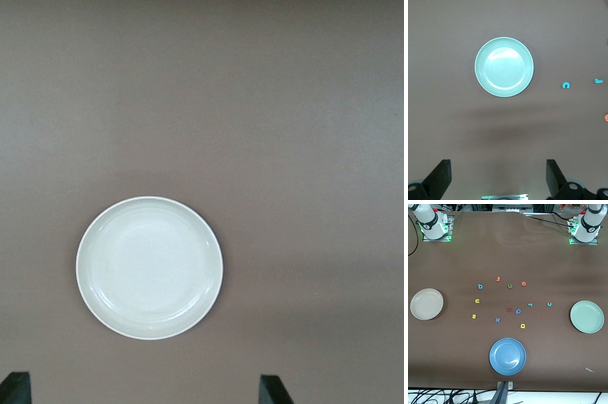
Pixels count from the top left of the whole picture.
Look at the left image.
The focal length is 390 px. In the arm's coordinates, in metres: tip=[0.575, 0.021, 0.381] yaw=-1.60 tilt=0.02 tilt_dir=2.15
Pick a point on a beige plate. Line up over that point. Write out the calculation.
Beige plate: at (149, 268)
Spot straight below the gripper: (167, 251)
Error right in the picture ≈ -0.024 m
Error up in the picture ≈ -0.024 m
Picture right, in the arm's axes = (cos(yaw), sin(yaw)) = (cos(-1.60), sin(-1.60)) = (-0.029, -1.000)
Picture up, in the arm's axes = (-sin(yaw), cos(yaw)) = (1.000, -0.029)
Move = error right × picture right + error up × picture up = -0.024 × (-0.029, -1.000) + (-0.024) × (1.000, -0.029) = (-0.023, 0.025) m
New position = tip + move = (0.575, 0.021) + (-0.023, 0.025) = (0.552, 0.046) m
Length of the move = √((-0.023)² + 0.025²) = 0.034 m
Lined up already (within 0.02 m)? 0.034 ≥ 0.02, so no
